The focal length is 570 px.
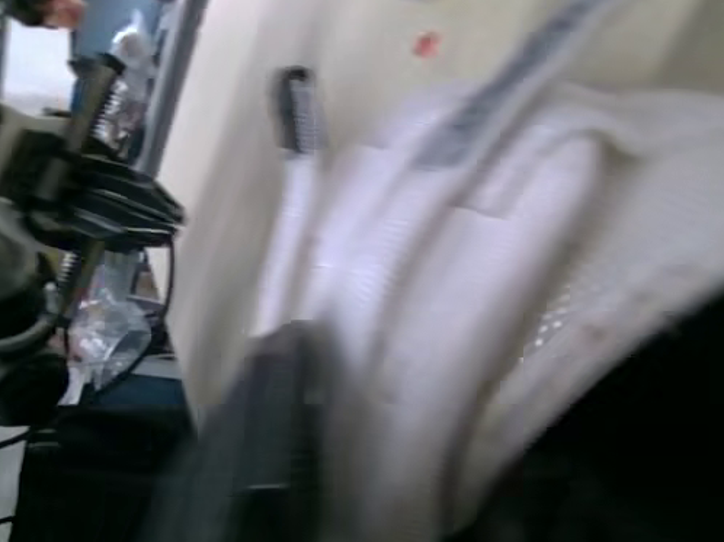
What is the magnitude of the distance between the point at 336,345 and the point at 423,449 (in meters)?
0.021

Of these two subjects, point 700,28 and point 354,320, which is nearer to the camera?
point 354,320

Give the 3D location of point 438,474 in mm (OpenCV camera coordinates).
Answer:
(10, 26, 70)

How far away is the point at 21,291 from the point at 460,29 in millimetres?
356

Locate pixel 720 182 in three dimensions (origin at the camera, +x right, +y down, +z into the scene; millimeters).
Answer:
(46, -11, 75)

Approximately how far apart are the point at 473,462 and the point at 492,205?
0.034 metres

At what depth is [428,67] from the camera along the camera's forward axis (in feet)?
0.698

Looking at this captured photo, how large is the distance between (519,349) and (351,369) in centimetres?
2.4

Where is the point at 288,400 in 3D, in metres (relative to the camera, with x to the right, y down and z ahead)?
(-0.009, 0.016, 0.068)

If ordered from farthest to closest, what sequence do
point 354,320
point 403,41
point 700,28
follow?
point 403,41, point 700,28, point 354,320

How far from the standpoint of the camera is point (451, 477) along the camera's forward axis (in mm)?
70

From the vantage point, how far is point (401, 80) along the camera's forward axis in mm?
226

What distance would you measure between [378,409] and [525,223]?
31 mm

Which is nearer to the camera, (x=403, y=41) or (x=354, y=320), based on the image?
(x=354, y=320)

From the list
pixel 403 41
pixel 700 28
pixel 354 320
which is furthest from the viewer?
pixel 403 41

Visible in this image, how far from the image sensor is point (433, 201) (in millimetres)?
86

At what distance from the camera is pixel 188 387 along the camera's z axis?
1.177ft

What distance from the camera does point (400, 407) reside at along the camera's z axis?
0.074 metres

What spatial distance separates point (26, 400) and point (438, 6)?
1.347 ft

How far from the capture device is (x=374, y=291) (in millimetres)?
84

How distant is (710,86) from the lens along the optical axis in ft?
0.373

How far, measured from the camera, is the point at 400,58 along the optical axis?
0.231 meters
